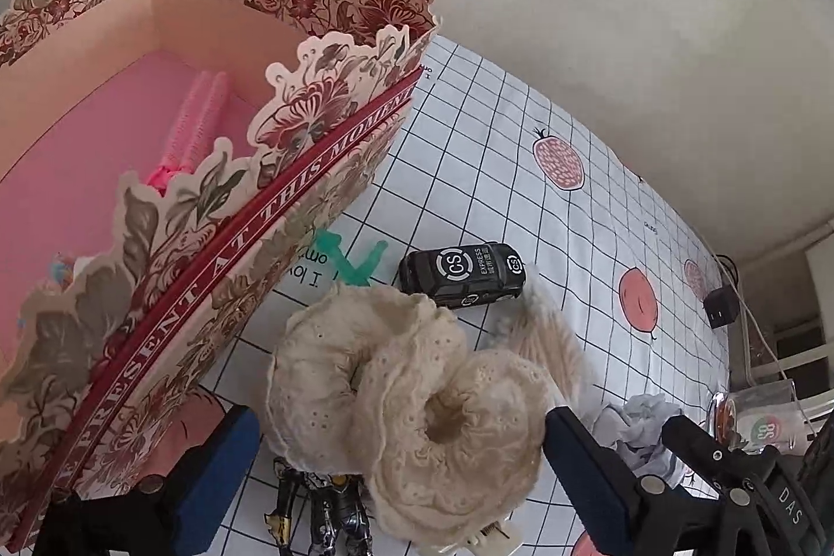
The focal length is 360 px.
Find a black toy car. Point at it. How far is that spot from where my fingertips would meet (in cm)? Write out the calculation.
Where the fingertips would meet: pixel (397, 402), depth ≈ 13.1 cm
Black toy car: pixel (459, 275), depth ≈ 17.5 cm
Forward = object depth - fingertip depth = 17.5 - 13.1 = 4.4 cm
Right of the fingertips ≈ 3.1 cm
Down from the fingertips ≈ -5.1 cm
Total distance = √(forward² + right² + down²) = √(4.4² + 3.1² + (-5.1)²) = 7.4 cm
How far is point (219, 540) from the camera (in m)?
0.13
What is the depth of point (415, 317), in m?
0.13
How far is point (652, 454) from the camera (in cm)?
14.7
